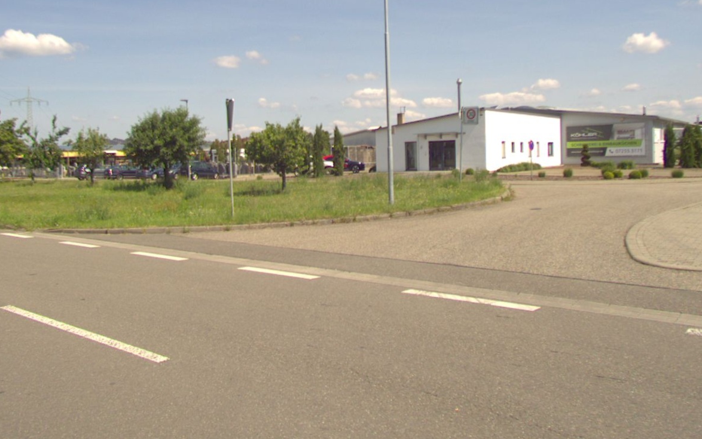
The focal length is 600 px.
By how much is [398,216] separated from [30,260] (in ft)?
27.2

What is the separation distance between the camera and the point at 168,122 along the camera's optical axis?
91.7ft

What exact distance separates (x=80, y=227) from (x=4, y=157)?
33944mm

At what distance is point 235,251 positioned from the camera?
11.3 meters

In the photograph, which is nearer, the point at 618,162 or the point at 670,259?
the point at 670,259

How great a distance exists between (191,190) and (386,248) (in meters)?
20.7

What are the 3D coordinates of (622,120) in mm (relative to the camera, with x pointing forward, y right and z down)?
(55964, 24434, -8798)

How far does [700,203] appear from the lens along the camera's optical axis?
16.5m

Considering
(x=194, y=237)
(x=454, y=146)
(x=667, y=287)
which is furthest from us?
(x=454, y=146)

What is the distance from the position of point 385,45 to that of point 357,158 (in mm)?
58029

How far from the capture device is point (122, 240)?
13.4 meters

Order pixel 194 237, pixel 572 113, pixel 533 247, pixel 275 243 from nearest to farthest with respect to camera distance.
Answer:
pixel 533 247 → pixel 275 243 → pixel 194 237 → pixel 572 113

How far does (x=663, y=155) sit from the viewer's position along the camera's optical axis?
162 feet

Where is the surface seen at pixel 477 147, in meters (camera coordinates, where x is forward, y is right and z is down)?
(45.00, 9.28, -5.25)

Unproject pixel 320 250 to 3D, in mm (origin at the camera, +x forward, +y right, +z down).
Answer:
(10949, -581, 552)

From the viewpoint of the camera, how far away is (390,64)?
1592 centimetres

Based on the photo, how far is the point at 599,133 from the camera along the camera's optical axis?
188ft

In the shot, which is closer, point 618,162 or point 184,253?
point 184,253

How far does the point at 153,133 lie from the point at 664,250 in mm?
24106

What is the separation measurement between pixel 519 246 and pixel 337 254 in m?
3.14

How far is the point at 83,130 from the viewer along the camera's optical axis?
32625mm

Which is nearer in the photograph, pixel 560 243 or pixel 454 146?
pixel 560 243

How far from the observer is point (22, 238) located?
46.9 feet
